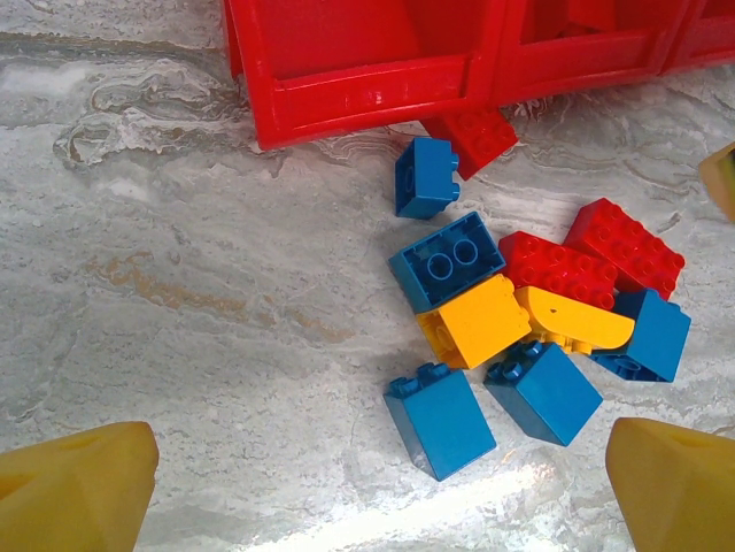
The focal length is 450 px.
Tell me the name of whichever is closer to the gripper's fingertips, the orange-yellow lego at (x=578, y=327) or the orange-yellow brick at (x=484, y=321).
Answer:
The orange-yellow brick.
Is the blue lego at (x=434, y=411) or the blue brick at (x=453, y=259) located farther from the gripper's fingertips?
Answer:
The blue brick.
